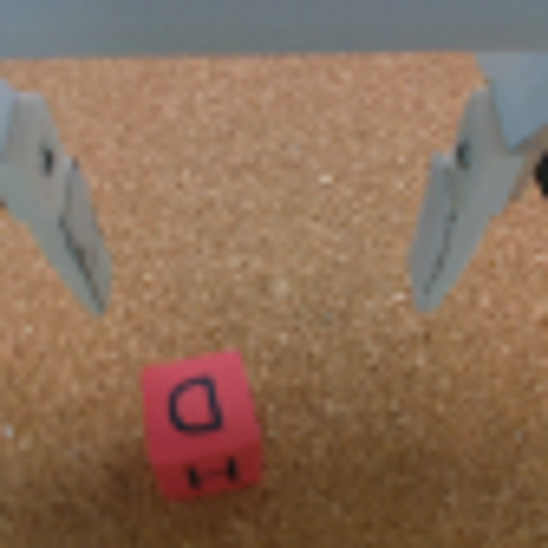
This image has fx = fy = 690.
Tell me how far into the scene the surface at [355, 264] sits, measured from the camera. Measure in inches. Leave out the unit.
11.8
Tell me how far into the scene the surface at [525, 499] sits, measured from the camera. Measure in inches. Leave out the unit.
9.5
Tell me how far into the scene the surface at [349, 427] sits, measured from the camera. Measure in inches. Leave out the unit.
10.0
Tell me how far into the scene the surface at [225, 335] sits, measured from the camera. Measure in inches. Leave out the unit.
10.9
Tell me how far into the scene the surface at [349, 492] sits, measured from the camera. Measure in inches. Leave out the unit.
9.5
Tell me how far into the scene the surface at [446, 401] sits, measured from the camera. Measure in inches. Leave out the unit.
10.3
